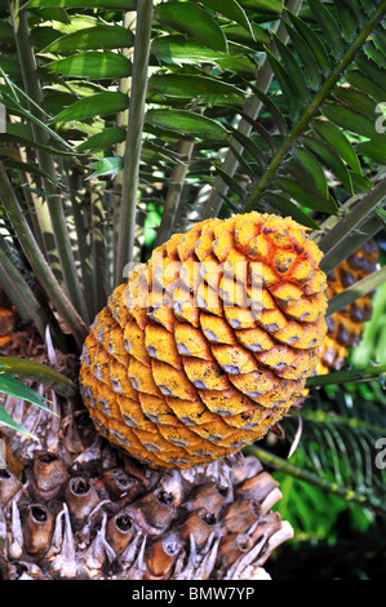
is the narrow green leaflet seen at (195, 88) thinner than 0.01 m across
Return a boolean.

false

